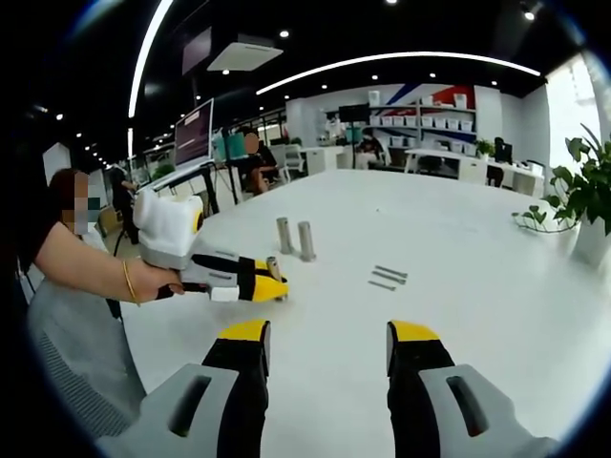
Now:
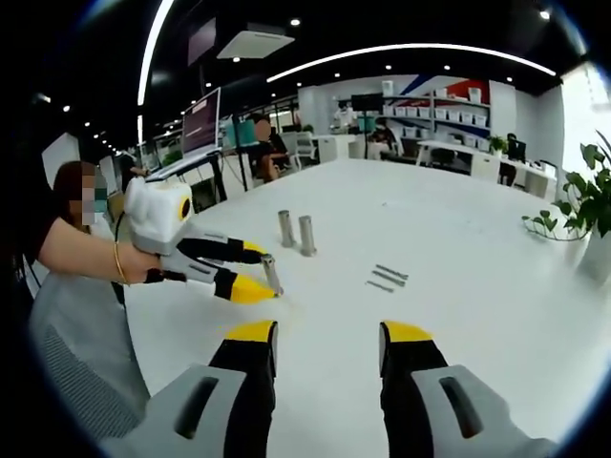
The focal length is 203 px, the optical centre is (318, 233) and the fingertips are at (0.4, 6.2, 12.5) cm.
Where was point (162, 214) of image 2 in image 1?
[179, 226]
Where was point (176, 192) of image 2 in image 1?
[190, 204]
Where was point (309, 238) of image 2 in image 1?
[309, 243]
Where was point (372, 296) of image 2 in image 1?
[374, 295]
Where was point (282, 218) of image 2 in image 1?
[280, 225]
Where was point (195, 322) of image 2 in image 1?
[197, 331]
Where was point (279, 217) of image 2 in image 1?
[277, 224]
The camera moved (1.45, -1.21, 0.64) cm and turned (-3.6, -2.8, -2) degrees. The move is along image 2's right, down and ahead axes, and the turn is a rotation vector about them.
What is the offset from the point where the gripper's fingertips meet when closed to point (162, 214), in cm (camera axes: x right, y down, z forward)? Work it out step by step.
In image 1: (179, 226)
Lens distortion: too large to triangulate
Depth ~ 15.0 cm
Right of the camera ~ -14.7 cm
Down from the camera ~ -1.8 cm
From the fingertips = (right, down, depth) - fingertips = (-14.7, -1.8, 15.0) - (0.4, 6.2, 12.5) = (-15.1, -8.0, 2.5) cm
If I closed now, would that point be between the fingertips? no
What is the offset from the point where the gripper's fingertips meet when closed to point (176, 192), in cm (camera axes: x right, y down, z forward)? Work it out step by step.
In image 1: (190, 204)
Lens distortion: too large to triangulate
Depth ~ 16.3 cm
Right of the camera ~ -14.2 cm
Down from the camera ~ -4.1 cm
From the fingertips = (right, down, depth) - fingertips = (-14.2, -4.1, 16.3) - (0.4, 6.2, 12.5) = (-14.6, -10.3, 3.8) cm
If I closed now, would that point be between the fingertips? no
